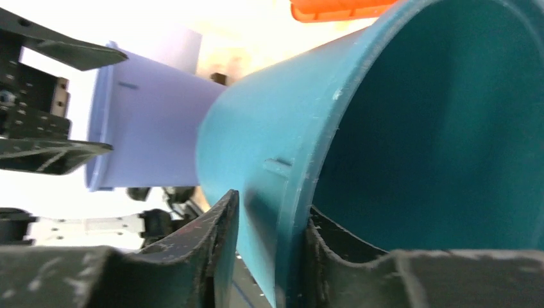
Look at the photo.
State the lateral offset of the orange bin seen at (x=318, y=13) with respect to the gripper tips. Measure in centimetres. Format: JSON Use signs: + is left. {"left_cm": -8.2}
Would moving the gripper 3 cm in its pointing direction leave it still before the smooth teal container seen at (x=382, y=129)? Format: JSON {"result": true}
Where's the smooth teal container seen at (x=382, y=129) relative to the claw, left or right? Format: JSON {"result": "right"}
